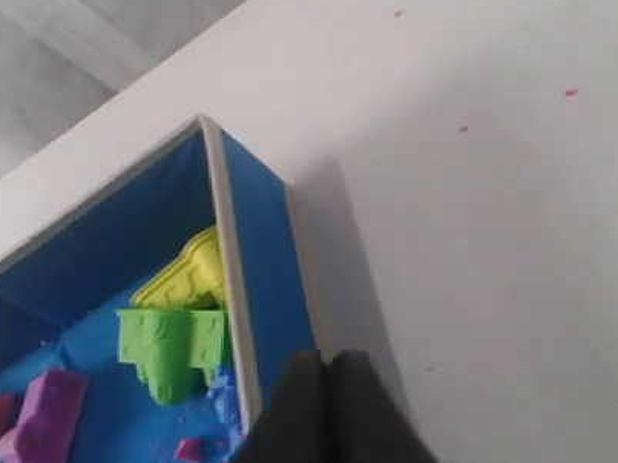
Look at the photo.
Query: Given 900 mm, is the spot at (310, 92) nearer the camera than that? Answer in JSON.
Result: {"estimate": true}
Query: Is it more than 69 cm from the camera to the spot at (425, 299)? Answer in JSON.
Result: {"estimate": false}
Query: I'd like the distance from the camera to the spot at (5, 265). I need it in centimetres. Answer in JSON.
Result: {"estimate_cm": 48.7}
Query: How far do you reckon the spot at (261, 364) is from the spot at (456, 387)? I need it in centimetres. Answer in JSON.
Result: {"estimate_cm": 10.0}
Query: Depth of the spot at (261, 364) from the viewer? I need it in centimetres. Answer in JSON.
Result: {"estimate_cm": 34.5}
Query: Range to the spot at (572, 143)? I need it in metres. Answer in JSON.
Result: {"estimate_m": 0.403}
